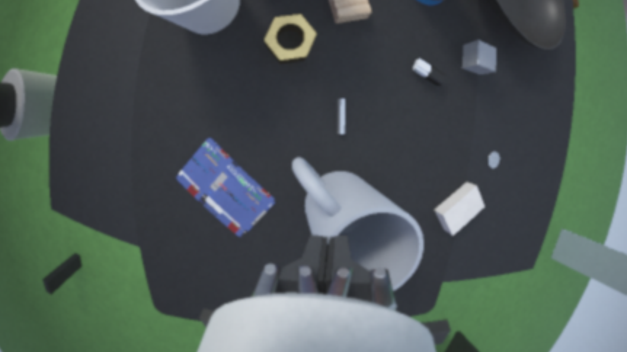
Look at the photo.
Q: What lateral offset do the fingertips have to make up to be aligned with the plug?
A: right: 90 mm
Q: How far sideways must you move the gripper to be aligned with the driver bit?
A: right: 2 mm
Q: Say the move that gets the fingers lined up with the surface at [374, 54].
A: right: 34 mm, up: 86 mm
Q: Estimate the sideways and vertical offset of the nut at [294, 26] from the gripper's line of sight.
A: left: 39 mm, up: 113 mm
